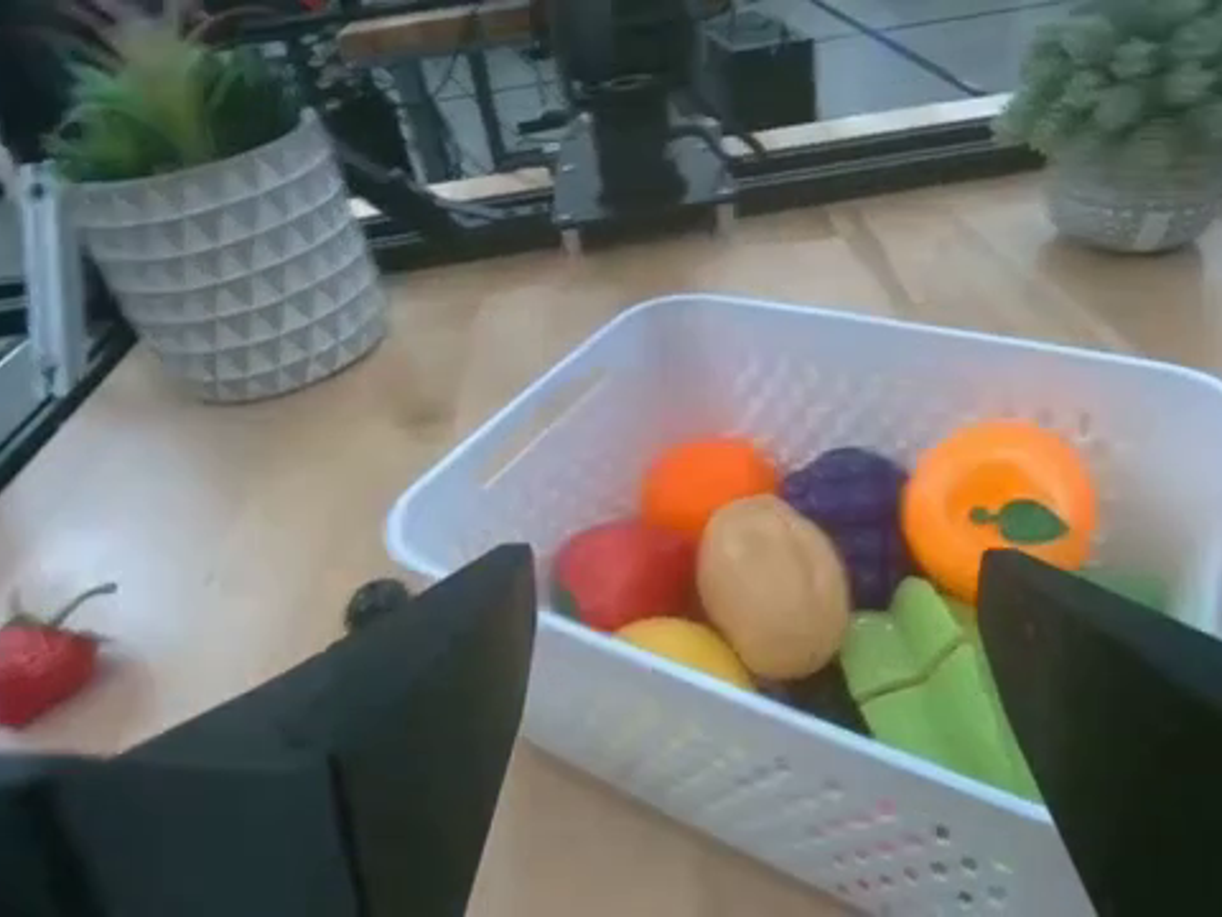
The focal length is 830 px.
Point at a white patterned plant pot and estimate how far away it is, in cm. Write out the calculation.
Pixel: (225, 240)
Edge pixels: (123, 310), (358, 226)
Apparent size = sqrt((358 - 123)^2 + (310 - 226)^2) = 250 px
Actual size ≈ 12.8 cm
Depth = focal length * actual size / apparent size = 830 * 12.8 / 250 = 42.5 cm
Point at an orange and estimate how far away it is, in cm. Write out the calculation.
Pixel: (1001, 487)
Edge pixels: (908, 535), (1087, 476)
Apparent size = sqrt((1087 - 908)^2 + (535 - 476)^2) = 188 px
Actual size ≈ 5.1 cm
Depth = focal length * actual size / apparent size = 830 * 5.1 / 188 = 22.5 cm
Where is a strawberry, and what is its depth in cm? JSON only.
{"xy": [39, 653], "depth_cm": 28.3}
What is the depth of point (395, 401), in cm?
44.1
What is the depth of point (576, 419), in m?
0.27
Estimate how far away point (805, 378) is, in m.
0.29
